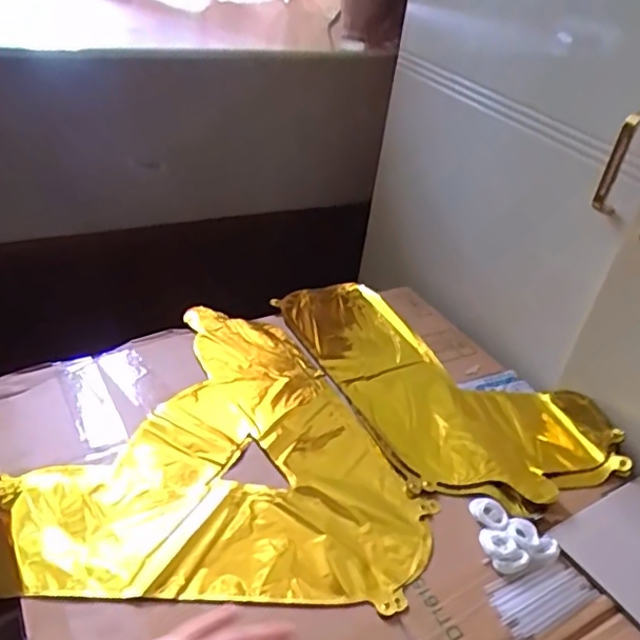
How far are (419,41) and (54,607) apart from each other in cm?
93.9

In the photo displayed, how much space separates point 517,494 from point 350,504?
16.5cm

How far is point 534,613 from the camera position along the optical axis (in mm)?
481

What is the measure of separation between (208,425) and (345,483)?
14.7 centimetres

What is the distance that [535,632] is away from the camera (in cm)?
46.9

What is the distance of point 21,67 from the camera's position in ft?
2.56

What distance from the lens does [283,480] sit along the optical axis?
21.96 inches

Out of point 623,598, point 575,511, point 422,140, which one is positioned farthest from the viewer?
point 422,140

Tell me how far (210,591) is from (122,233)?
721 mm

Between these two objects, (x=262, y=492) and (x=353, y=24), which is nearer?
(x=262, y=492)

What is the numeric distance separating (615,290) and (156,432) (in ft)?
1.58

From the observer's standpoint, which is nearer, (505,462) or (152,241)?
(505,462)

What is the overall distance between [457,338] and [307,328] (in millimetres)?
201

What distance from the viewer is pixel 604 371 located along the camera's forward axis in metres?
0.64

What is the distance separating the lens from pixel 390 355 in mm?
745

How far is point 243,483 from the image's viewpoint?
0.55 meters

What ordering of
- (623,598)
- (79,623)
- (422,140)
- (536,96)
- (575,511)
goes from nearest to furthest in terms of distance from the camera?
(79,623) < (623,598) < (575,511) < (422,140) < (536,96)

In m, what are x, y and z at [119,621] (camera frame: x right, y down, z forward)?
(-0.150, 0.225, 0.441)

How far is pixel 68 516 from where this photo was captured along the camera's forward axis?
0.52 metres

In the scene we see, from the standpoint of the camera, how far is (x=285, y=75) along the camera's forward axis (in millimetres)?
1047

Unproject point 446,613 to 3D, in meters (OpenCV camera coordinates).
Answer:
(0.101, 0.233, 0.476)

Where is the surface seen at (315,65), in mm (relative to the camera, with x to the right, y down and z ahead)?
(-9, -451, 1062)

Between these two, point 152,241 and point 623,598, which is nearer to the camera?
point 623,598
